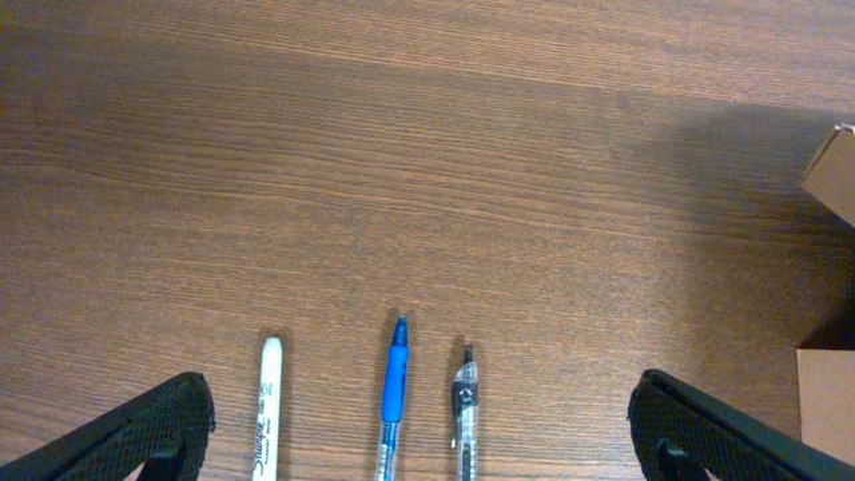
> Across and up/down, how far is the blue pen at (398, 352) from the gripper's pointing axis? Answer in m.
left 0.016 meters, down 0.092 meters
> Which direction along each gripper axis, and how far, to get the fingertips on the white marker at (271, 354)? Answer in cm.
left 8.8 centimeters, down 9.3 centimeters, forward 12.1 centimeters
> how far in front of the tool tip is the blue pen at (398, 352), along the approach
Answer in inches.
4.8 inches
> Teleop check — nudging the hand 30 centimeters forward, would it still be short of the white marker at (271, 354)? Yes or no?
no
